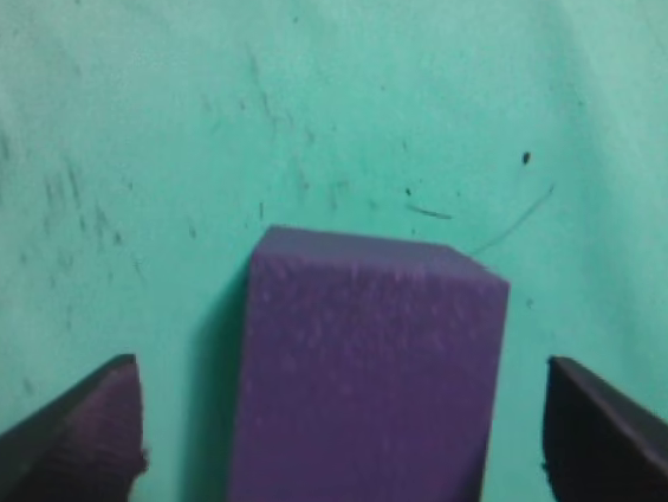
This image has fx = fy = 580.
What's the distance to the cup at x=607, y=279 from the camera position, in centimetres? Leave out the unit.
no cup visible

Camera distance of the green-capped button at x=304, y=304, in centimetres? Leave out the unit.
not in view

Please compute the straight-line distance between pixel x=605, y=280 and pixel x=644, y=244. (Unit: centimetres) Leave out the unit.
1.6

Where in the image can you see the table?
x=318, y=95

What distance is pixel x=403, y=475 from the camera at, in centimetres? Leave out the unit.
12.7

